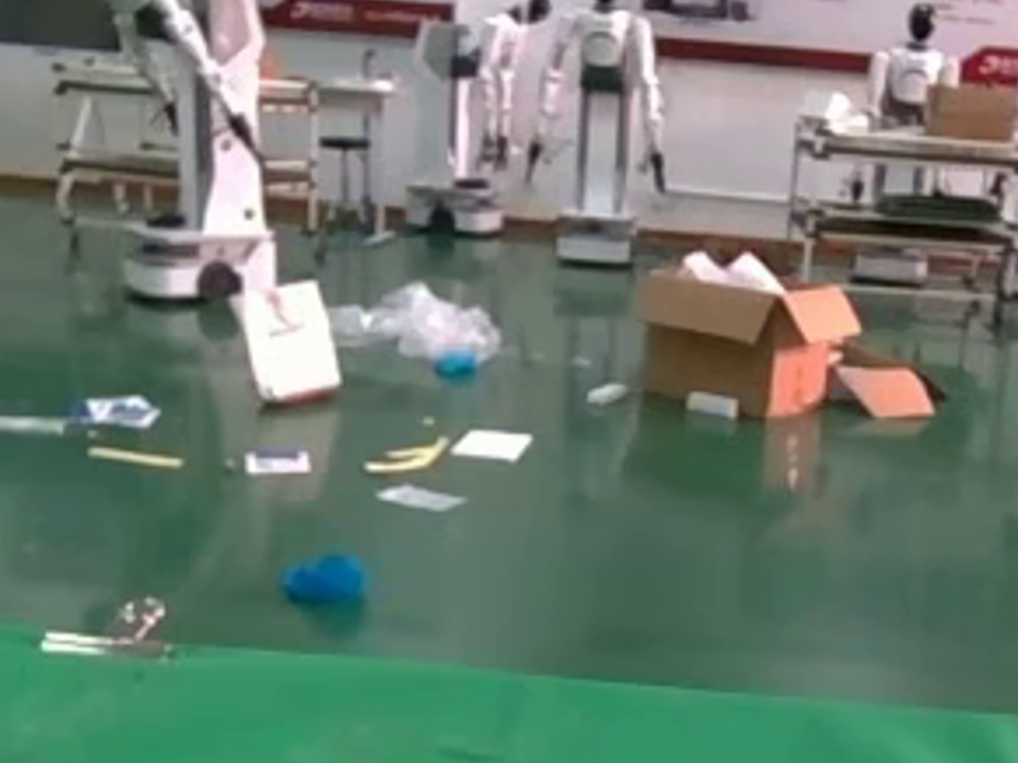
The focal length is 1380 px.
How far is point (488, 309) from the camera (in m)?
5.46
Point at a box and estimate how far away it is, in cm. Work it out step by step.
Pixel: (757, 348)
Opposite edges: (648, 338), (829, 356)
Span in the image = √((829 − 648)² + (356 − 338)²) = 182 px
Actual span ≈ 58.6 cm
Depth = focal length × actual span ÷ span in the image = 1380 × 58.6 ÷ 182 = 444.3 cm
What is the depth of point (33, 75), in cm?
635.9
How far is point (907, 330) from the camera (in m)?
5.79
